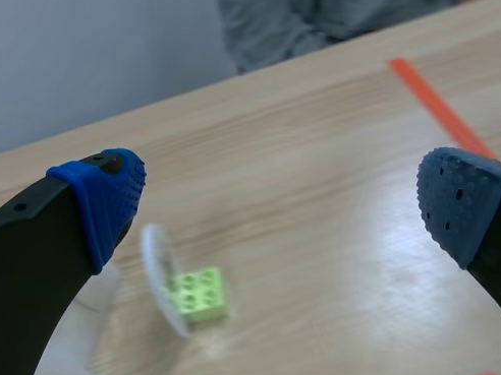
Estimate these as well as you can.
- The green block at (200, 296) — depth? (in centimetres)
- It's 30.2 centimetres away.
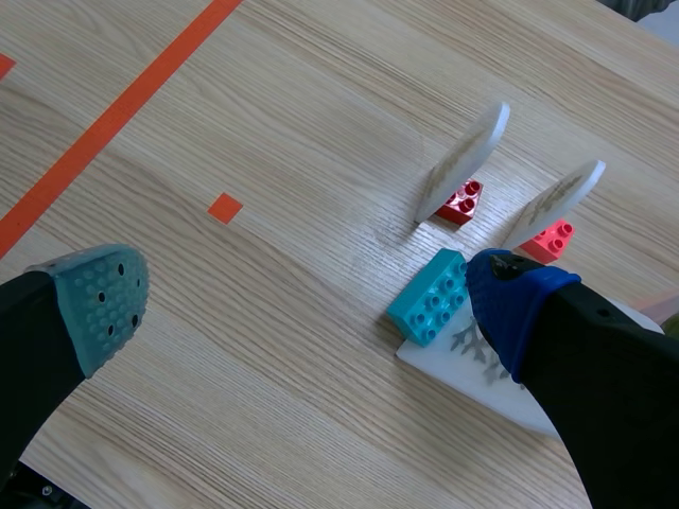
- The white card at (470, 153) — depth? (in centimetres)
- It's 25.8 centimetres away.
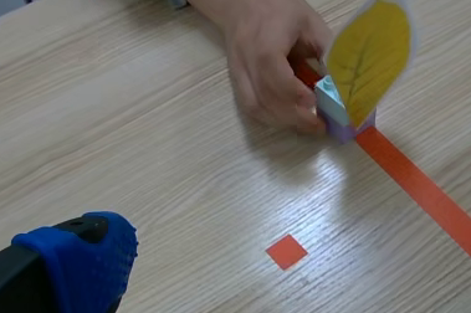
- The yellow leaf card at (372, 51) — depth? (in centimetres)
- It's 29.5 centimetres away.
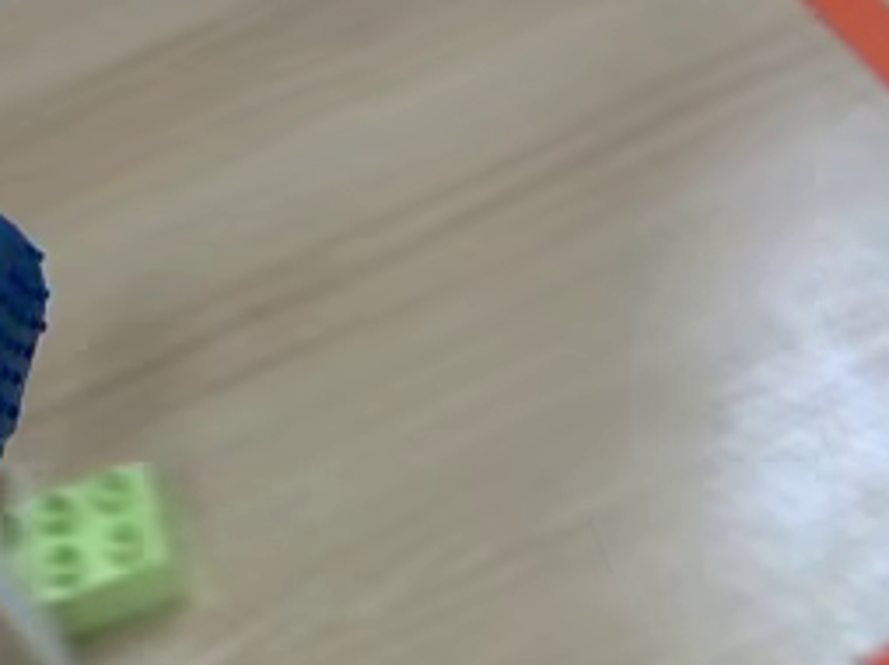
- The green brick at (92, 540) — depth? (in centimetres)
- It's 34.6 centimetres away.
